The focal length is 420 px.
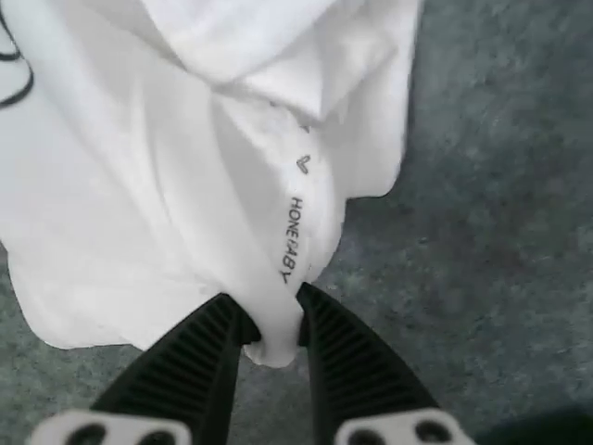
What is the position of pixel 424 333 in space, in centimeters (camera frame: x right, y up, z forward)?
(6.5, -6.0, 22.8)

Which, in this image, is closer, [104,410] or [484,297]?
[104,410]

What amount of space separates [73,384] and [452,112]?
0.23 metres

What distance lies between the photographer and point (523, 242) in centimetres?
21.5

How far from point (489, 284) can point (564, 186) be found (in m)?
0.06

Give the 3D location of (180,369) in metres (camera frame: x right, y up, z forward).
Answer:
(-0.027, -0.032, 0.090)

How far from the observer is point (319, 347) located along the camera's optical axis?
10.1 cm

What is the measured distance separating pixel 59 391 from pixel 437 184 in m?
0.22

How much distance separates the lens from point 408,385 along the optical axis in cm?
8.7

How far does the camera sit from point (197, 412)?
0.08 metres

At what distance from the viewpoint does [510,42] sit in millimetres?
181

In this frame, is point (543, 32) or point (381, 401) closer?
point (381, 401)

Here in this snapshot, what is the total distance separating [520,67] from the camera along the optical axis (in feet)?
0.61

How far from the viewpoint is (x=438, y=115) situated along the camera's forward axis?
0.619 feet

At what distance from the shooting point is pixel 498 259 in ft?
0.71

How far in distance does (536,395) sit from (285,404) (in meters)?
0.15

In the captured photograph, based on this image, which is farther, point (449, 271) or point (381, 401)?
point (449, 271)
